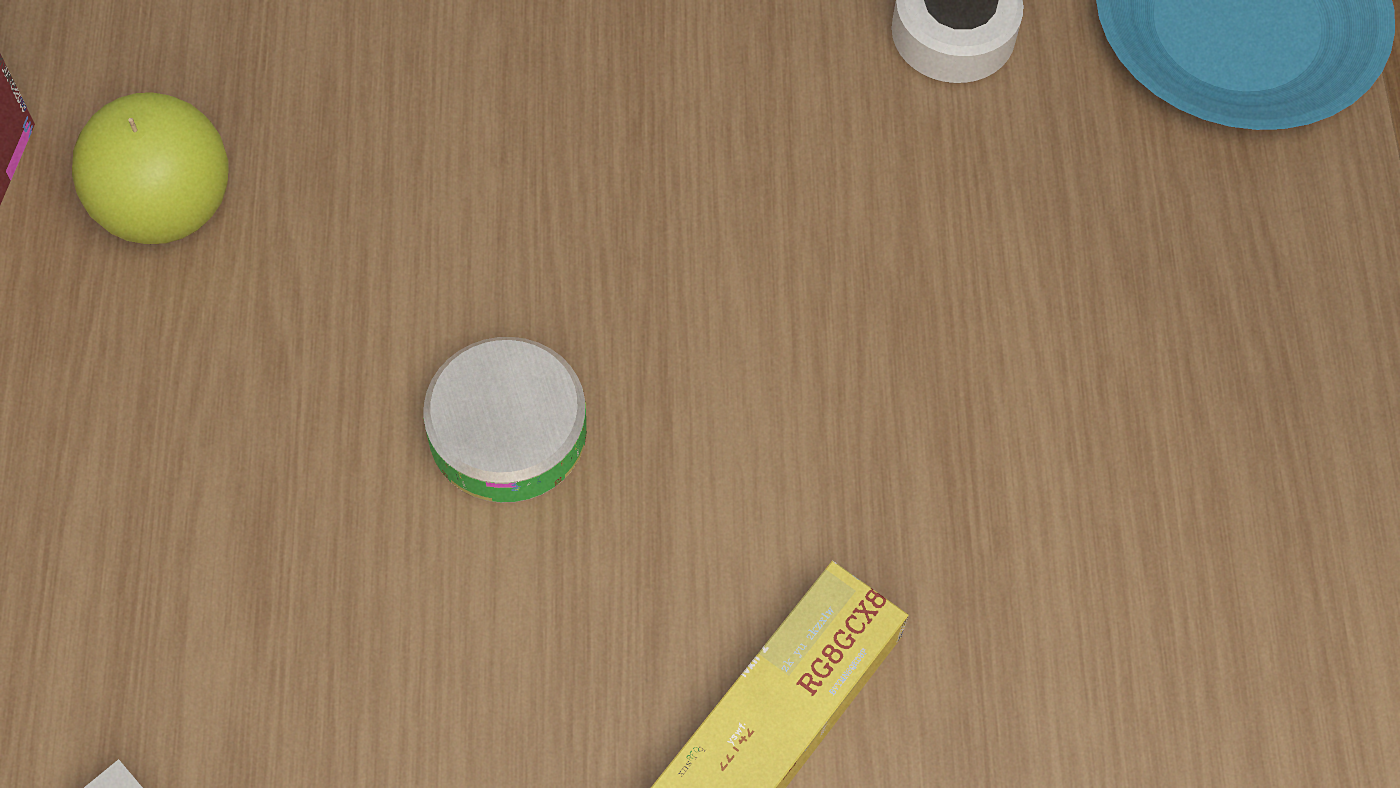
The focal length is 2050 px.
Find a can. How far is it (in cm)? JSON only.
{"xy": [505, 419], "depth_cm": 107.0}
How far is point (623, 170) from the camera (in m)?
1.179
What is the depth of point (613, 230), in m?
1.162
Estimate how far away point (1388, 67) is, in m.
2.133
